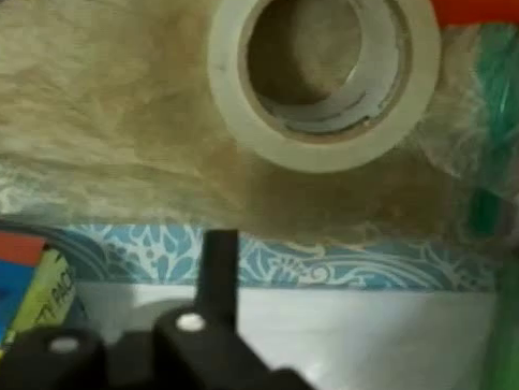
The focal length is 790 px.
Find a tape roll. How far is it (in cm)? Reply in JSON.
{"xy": [330, 134], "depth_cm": 20.6}
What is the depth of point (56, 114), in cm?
24.3
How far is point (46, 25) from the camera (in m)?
0.23
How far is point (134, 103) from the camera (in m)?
0.24
